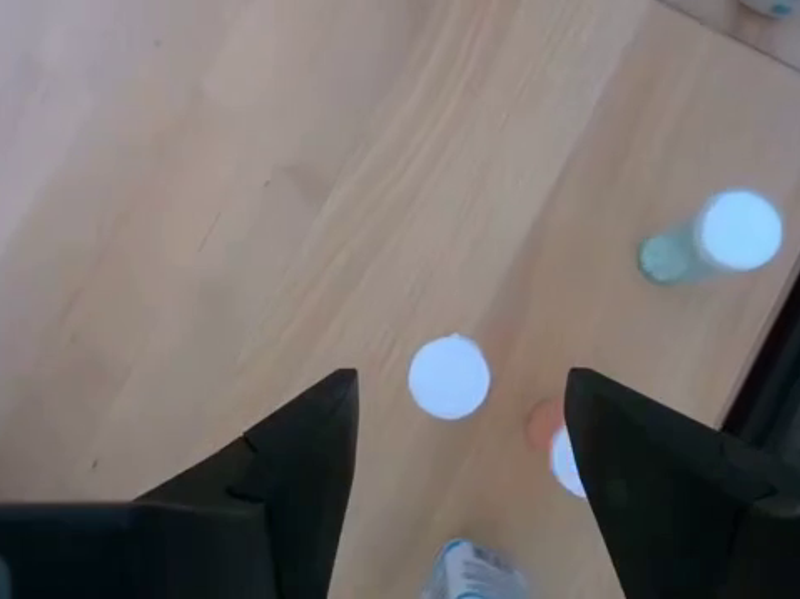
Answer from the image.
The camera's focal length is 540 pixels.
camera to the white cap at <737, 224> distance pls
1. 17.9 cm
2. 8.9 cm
1
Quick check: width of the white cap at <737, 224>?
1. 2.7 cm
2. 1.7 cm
1
